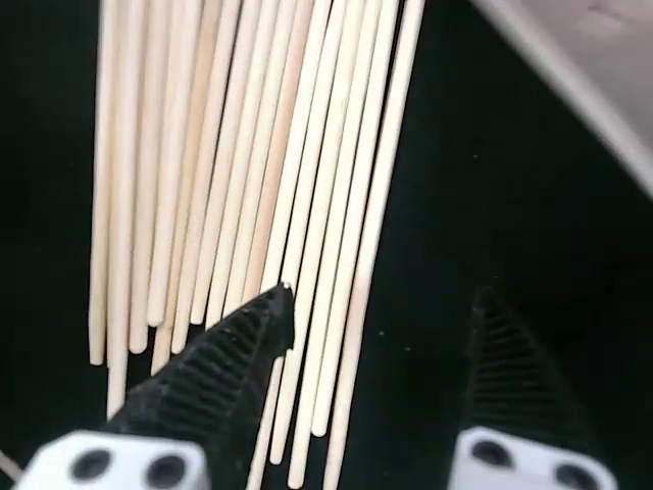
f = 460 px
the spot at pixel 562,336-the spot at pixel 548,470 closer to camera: spot at pixel 548,470
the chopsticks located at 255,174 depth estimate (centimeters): 15
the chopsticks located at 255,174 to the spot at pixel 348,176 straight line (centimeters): 3
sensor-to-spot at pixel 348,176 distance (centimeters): 16
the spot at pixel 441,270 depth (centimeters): 17
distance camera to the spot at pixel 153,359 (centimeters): 17
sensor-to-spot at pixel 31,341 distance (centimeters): 17
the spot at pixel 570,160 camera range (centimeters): 16
